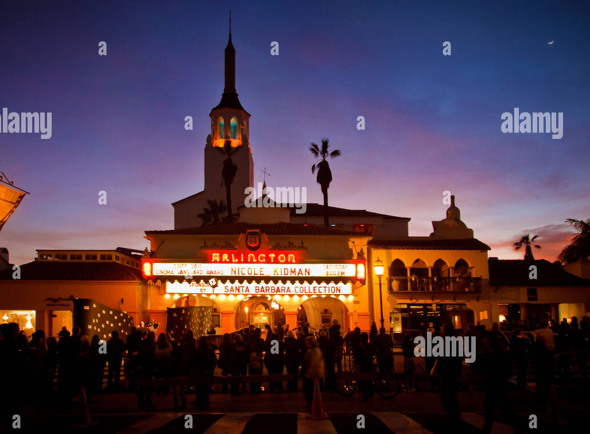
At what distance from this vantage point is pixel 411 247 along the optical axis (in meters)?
33.7

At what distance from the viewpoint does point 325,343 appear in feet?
48.3

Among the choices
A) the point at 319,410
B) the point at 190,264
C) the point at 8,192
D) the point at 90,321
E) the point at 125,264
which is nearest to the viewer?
the point at 319,410

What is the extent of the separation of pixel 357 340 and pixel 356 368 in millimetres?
1087

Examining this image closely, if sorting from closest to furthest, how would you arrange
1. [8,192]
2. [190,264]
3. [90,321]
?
[8,192] < [90,321] < [190,264]

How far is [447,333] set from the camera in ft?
41.7

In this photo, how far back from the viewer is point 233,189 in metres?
61.9

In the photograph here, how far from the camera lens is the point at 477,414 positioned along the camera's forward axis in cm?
1184

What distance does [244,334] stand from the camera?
60.0ft

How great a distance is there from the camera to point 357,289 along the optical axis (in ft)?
102

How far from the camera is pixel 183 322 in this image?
918 inches

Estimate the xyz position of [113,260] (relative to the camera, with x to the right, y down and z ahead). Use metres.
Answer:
(-12.84, 3.11, 37.83)

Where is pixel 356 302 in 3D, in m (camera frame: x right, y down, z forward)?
(3.47, 4.89, 30.86)

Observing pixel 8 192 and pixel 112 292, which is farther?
pixel 112 292

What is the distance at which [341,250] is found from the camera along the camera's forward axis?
104 feet

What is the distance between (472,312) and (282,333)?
16416 mm

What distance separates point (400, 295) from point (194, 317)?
14.2 meters

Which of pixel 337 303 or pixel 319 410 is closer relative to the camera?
pixel 319 410

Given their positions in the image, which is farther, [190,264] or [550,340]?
[190,264]

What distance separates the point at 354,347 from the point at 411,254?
19.1 meters

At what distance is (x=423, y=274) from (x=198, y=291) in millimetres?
13908

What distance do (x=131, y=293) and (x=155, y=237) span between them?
387 cm

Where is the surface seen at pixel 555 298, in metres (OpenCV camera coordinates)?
(17.19, 5.41, 36.29)
